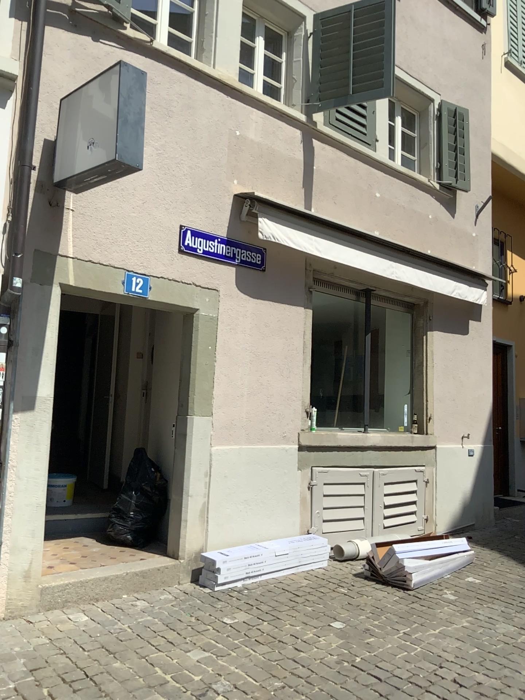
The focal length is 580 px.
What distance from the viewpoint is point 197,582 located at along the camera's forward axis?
14.2 ft

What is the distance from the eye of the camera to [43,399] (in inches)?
146

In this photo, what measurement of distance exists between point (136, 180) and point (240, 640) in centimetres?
317

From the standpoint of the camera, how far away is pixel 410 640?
3574 mm

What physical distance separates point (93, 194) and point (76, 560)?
8.50ft

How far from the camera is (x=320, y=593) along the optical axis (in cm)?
430

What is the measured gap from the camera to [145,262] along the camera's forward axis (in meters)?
4.32

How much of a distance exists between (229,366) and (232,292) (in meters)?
0.62

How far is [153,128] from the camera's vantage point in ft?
14.4

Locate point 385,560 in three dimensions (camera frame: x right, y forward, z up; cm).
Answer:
(96, 460, -168)

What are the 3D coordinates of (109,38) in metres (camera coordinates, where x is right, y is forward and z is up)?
(-1.11, 4.20, 2.23)

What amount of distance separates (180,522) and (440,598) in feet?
6.72

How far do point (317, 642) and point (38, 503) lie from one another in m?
1.90

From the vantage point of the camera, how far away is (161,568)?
439 centimetres

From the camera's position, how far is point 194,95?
472cm

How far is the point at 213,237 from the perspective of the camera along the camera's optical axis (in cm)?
472

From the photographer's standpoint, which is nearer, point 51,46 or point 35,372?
point 35,372

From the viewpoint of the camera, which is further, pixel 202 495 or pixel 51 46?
pixel 202 495

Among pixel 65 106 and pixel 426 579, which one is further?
pixel 426 579

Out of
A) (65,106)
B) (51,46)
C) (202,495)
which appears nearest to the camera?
(65,106)

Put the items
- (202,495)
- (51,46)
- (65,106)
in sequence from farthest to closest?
(202,495) → (51,46) → (65,106)

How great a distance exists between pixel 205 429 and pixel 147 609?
54.0 inches

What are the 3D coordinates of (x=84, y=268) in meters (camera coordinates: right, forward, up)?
(-1.24, 4.02, 0.55)
